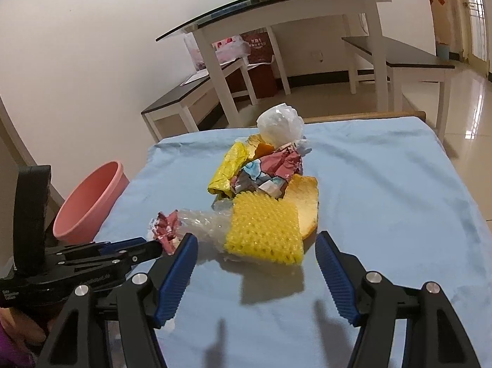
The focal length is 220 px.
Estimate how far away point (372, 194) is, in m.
0.197
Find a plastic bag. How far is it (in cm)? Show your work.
Location: (279, 125)
Endpoints: (260, 133), (301, 117)
Span in the image = √((301 − 260)² + (133 − 117)²) = 44 px
True span ≈ 5.7 cm
Depth = focal length × true span / span in the image = 220 × 5.7 / 44 = 28.5 cm
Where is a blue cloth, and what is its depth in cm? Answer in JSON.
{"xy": [254, 333], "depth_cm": 13.5}
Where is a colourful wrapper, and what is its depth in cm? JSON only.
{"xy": [236, 156], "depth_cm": 28.6}
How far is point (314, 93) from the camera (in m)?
1.627
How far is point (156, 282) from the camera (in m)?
0.074
